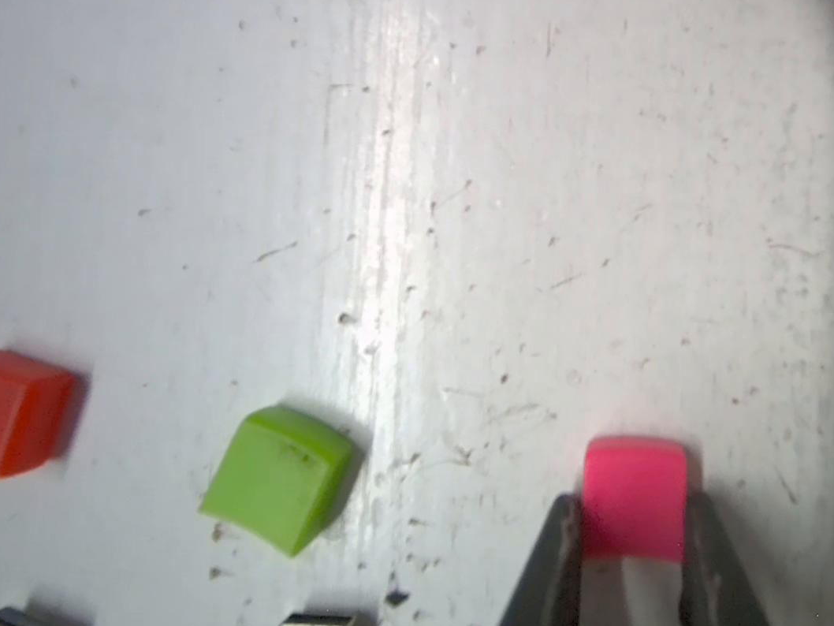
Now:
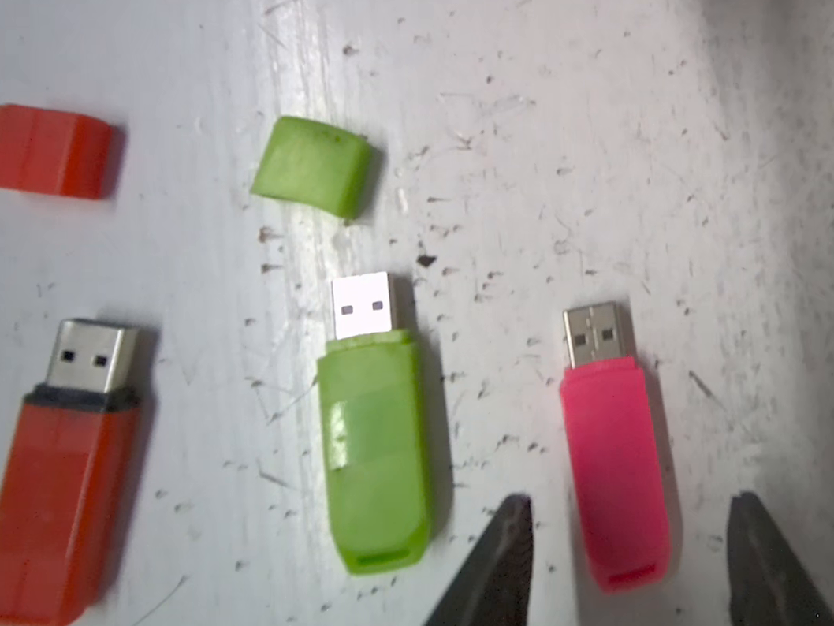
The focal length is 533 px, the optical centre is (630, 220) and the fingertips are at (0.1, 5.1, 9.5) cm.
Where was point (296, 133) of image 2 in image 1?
[261, 444]
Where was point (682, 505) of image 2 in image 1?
out of view
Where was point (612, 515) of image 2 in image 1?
out of view
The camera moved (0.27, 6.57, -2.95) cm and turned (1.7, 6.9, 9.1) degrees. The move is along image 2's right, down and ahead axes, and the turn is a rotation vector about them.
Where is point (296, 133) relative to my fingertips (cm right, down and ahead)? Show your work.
Match in image 1: (261, 444)
Lens distortion: small
With the camera's turn undone = (261, 444) rotated by (-1.7, -6.9, -9.1) degrees = (198, 553)
Parallax in y = 553 - 133 = 420 px
Pixels from centre = 553 - 220 = 333 px
Depth = (focal length * move down - pixels from centre * move ahead) / parallax = (533 * 6.57 - 333 * (-2.95)) / 420 = (3501.81 - (-982.35)) / 420 = 4484.16 / 420 = 10.7 cm
Right of the camera = (x - centre x) * depth / focal length = (296 - 630) * 10.7 / 533 = -6.7 cm
Down from the camera = (y - centre y) * depth / focal length = (133 - 220) * 10.7 / 533 = -1.7 cm
From the fingertips = (right, down, depth) - fingertips = (-6.7, -1.7, 10.7) - (0.1, 5.1, 9.5) = (-6.8, -6.8, 1.2) cm
Between the fingers? no
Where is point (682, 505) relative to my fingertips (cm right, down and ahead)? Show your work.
Match in image 1: out of view, so can't triangulate
Depth by eye: about 12.1 cm
Right of the camera: about 1.2 cm
Down from the camera: about 6.1 cm
From the fingertips = (right, down, depth) - fingertips = (1.2, 6.1, 12.1) - (0.1, 5.1, 9.5) = (1.1, 1.0, 2.6) cm
Between the fingers? no
